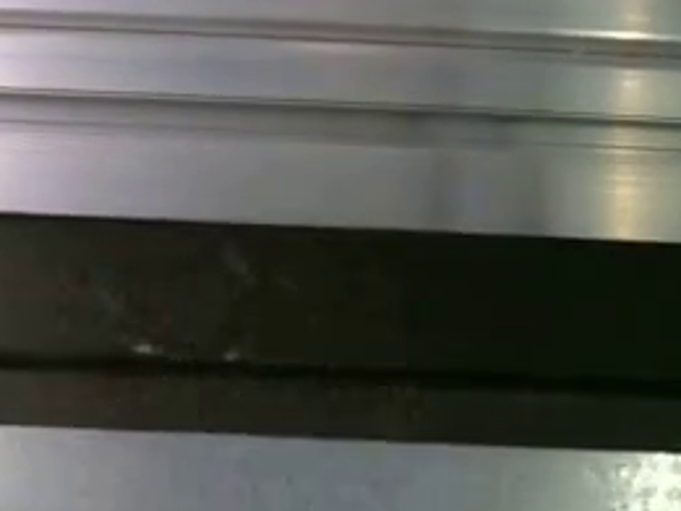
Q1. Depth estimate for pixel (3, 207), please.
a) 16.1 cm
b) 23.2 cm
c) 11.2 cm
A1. b

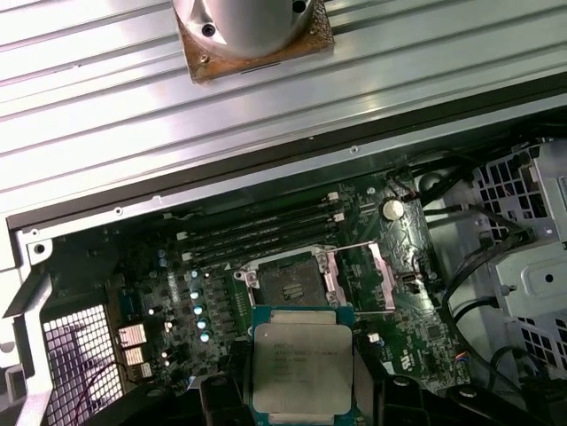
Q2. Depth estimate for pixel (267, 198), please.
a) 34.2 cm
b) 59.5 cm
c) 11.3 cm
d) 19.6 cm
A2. a

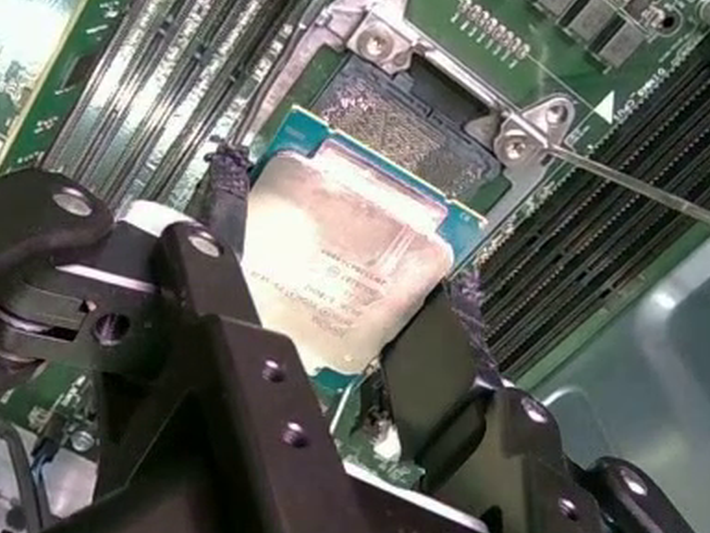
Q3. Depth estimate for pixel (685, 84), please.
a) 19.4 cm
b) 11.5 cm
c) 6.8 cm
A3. a

